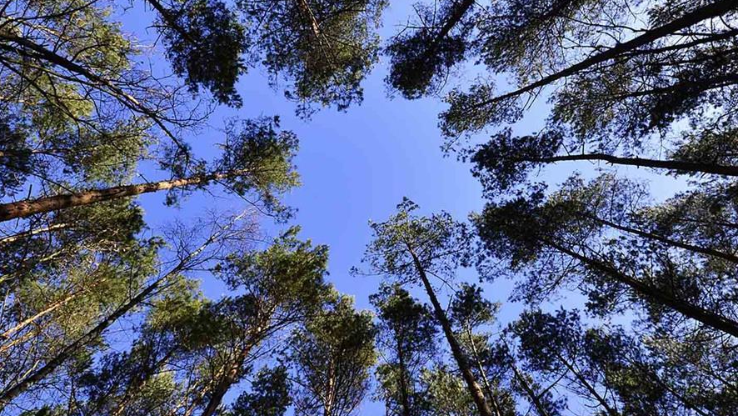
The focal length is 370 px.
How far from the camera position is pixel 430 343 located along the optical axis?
1187 centimetres

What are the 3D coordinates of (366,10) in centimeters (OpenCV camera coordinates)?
(-6, -490, 873)

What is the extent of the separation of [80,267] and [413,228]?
9774 mm

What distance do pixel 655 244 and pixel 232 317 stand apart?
1165 cm

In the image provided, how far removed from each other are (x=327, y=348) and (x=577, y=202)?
8.92 m

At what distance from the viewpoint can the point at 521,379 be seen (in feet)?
34.4

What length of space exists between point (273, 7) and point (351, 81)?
104 inches

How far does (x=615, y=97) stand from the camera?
8.55 m

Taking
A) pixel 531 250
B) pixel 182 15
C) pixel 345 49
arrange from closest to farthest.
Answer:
pixel 182 15 → pixel 345 49 → pixel 531 250

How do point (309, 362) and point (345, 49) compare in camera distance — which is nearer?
point (345, 49)

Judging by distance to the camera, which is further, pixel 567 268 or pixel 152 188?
pixel 567 268

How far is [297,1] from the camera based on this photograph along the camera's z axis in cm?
753

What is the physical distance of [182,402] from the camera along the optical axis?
10340 mm

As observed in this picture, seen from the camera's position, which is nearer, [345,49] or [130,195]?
[130,195]

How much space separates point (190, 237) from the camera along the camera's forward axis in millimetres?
10263

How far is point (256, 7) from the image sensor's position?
7.83 meters

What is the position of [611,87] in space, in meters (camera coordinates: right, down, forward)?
(5.84, -2.91, 8.57)

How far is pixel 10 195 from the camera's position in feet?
28.9

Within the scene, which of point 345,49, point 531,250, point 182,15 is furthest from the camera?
point 531,250

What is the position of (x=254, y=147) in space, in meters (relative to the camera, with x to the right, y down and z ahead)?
(-3.17, -1.71, 10.13)

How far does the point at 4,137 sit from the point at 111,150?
223 centimetres

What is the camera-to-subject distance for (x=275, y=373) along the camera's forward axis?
11.3m

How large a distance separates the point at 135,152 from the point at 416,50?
748 cm
